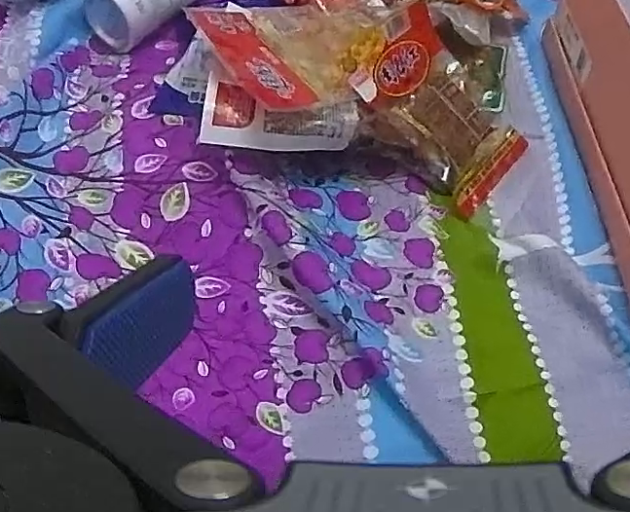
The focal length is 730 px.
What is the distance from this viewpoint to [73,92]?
0.508 m

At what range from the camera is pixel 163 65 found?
0.536 meters

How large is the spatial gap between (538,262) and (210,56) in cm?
26.5

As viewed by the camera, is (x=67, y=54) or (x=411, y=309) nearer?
(x=411, y=309)

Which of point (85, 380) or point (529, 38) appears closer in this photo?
point (85, 380)

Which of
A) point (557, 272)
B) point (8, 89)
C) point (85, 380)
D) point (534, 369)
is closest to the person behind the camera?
point (85, 380)

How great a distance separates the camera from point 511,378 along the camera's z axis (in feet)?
1.340

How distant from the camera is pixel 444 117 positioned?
0.489m

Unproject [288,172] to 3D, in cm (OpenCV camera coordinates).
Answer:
(-1.8, -5.6, 49.0)

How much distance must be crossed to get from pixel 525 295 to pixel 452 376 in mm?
80

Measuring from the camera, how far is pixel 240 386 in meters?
0.395

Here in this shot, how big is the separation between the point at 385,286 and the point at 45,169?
23.5 cm

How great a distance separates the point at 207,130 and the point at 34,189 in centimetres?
12.2

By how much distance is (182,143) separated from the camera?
47.9cm

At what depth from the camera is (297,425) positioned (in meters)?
0.387

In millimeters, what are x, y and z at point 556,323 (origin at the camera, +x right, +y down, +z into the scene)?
(148, 46, 438)

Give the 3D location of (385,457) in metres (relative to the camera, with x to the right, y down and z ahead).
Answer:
(0.034, 0.110, 0.384)

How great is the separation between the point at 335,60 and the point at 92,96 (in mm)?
181

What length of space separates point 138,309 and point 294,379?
0.282m

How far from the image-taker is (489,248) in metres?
0.466

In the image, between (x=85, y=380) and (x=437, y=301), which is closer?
(x=85, y=380)

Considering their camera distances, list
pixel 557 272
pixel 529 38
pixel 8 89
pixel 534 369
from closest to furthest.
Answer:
pixel 534 369 → pixel 557 272 → pixel 8 89 → pixel 529 38

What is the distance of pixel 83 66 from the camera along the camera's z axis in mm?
527
